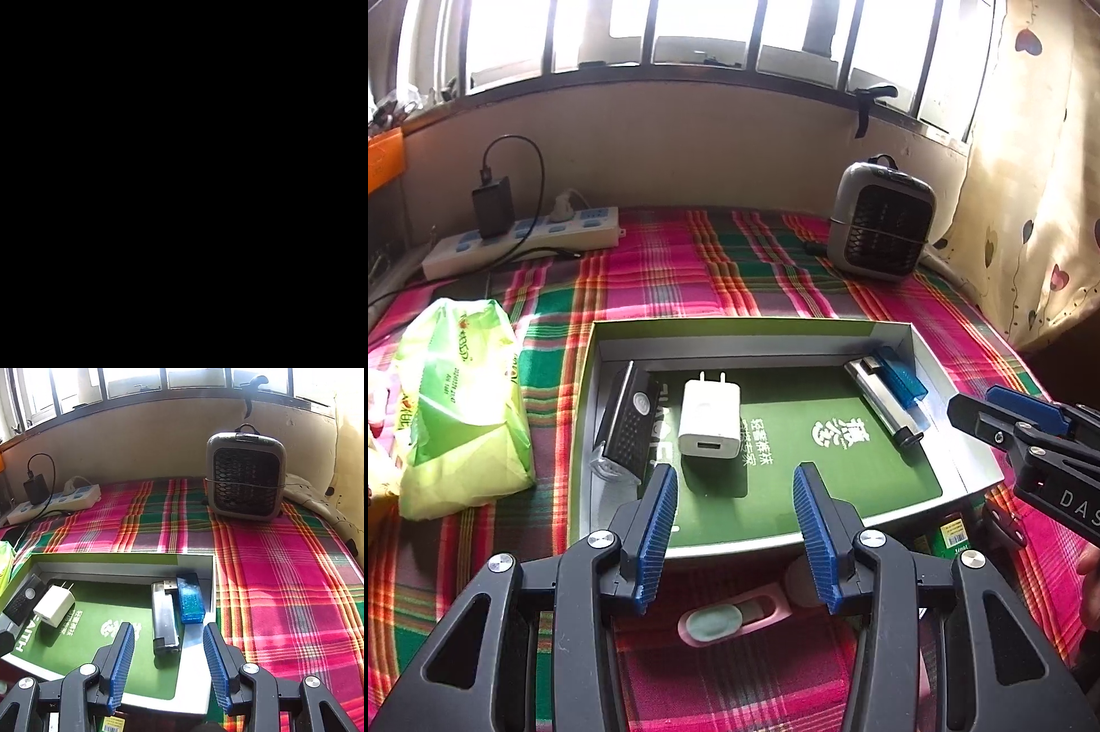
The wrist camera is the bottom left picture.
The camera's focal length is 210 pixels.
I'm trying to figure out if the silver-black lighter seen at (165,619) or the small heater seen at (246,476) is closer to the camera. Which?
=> the silver-black lighter
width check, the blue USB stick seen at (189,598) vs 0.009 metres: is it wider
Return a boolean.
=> true
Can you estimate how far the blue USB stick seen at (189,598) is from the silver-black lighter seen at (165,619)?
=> around 0.030 metres
